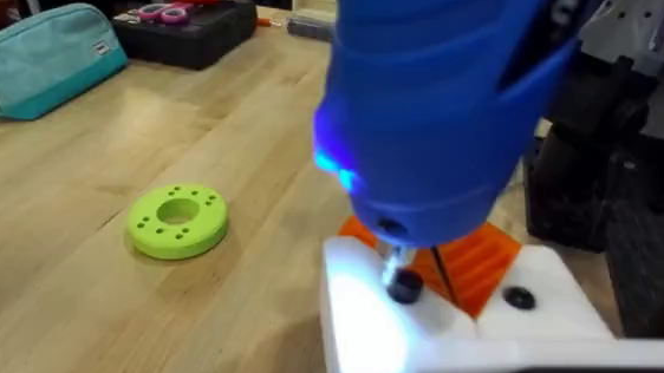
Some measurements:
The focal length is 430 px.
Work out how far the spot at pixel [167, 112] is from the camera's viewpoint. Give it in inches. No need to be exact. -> About 23 in.
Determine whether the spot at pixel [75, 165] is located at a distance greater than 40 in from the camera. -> No.
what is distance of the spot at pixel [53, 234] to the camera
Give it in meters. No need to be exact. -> About 0.38 m.
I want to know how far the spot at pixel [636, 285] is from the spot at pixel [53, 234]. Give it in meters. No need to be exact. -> About 1.67 m.
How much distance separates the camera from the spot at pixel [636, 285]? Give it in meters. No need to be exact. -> About 1.45 m.
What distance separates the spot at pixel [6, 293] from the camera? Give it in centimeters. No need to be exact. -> About 32 cm.
